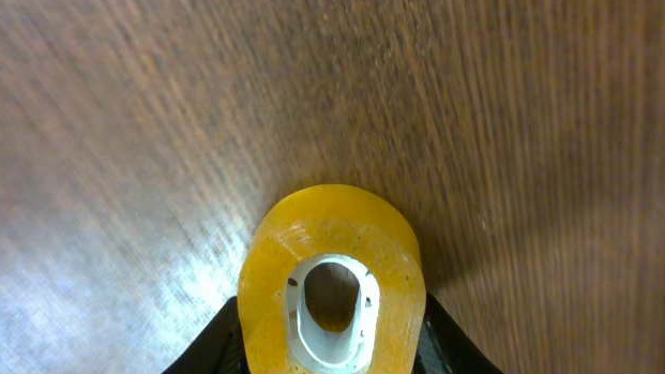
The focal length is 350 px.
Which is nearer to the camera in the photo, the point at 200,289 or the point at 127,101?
the point at 127,101

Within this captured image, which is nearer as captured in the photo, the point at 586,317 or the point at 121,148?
the point at 121,148

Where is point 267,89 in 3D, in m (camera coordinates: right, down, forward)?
(-0.015, -0.022, 0.080)

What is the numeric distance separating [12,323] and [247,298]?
0.090 m

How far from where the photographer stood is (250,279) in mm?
76

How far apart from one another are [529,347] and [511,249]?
0.137 ft

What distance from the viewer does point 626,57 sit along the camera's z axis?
0.251 feet

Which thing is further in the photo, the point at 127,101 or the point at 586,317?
the point at 586,317

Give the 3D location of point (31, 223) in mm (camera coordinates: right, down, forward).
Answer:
(-82, 10, 94)

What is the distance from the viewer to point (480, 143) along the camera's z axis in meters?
0.085

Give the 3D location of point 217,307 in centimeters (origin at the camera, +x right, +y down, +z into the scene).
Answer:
(-3.5, 3.7, 10.6)

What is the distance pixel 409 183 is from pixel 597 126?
1.86 inches

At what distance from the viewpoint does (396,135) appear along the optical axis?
8.4cm

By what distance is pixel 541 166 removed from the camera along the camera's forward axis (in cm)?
8.8

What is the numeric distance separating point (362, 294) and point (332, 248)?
0.019 m

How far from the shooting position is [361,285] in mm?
84

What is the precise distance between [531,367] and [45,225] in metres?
0.157

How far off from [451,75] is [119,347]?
0.425 ft

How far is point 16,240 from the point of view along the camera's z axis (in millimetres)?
96

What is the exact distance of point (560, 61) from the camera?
0.078m

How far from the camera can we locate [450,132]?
3.30 inches
